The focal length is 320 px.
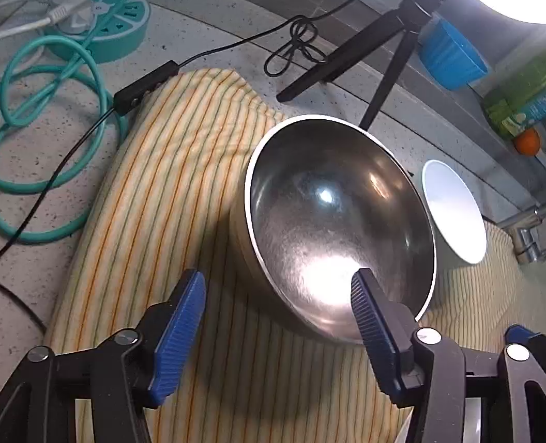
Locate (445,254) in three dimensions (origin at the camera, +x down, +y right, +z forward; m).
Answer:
(0.031, 0.146, 0.242)

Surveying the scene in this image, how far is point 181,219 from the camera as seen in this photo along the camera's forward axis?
0.203m

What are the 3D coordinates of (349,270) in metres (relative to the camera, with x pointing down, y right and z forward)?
(0.033, 0.050, 0.205)

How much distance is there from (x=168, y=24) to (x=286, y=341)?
1.158 feet

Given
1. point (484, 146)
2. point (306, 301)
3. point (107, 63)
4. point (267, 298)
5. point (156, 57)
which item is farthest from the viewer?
point (484, 146)

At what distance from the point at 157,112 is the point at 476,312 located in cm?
39.9

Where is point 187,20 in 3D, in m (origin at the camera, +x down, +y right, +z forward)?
(-0.243, -0.107, 0.323)

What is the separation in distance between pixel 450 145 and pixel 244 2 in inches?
15.72

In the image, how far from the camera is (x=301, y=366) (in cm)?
20.6

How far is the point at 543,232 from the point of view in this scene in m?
0.613

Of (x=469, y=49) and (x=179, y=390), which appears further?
(x=469, y=49)

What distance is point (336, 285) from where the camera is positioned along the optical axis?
194mm

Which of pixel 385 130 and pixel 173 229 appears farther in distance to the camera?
pixel 385 130

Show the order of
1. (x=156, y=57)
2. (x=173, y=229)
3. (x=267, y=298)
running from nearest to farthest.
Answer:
(x=267, y=298) → (x=173, y=229) → (x=156, y=57)

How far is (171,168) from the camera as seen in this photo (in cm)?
21.0

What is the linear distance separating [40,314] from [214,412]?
0.426 ft

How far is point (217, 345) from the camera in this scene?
0.187m

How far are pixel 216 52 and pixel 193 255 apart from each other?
0.248 m

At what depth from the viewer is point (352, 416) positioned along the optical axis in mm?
207

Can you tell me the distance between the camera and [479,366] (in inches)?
2.52

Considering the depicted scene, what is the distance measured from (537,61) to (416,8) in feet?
1.149

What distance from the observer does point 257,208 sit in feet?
0.586
